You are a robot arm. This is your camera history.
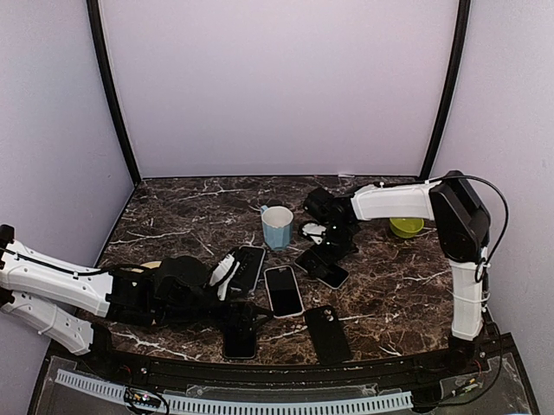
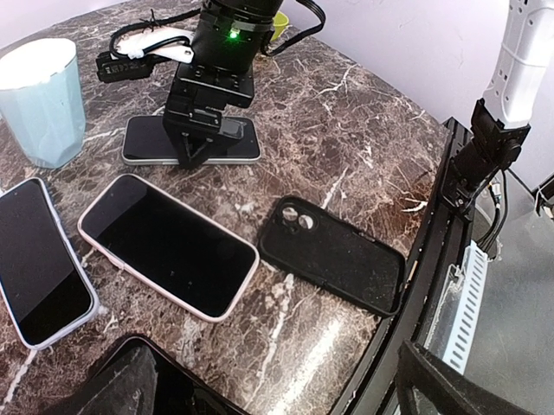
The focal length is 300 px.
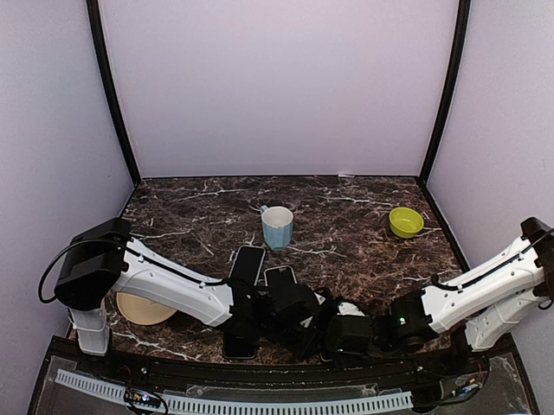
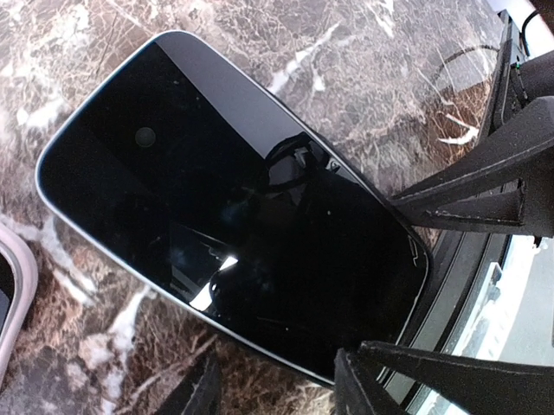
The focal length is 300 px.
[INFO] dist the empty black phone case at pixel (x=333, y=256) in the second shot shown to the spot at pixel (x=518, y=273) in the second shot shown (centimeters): 34.4
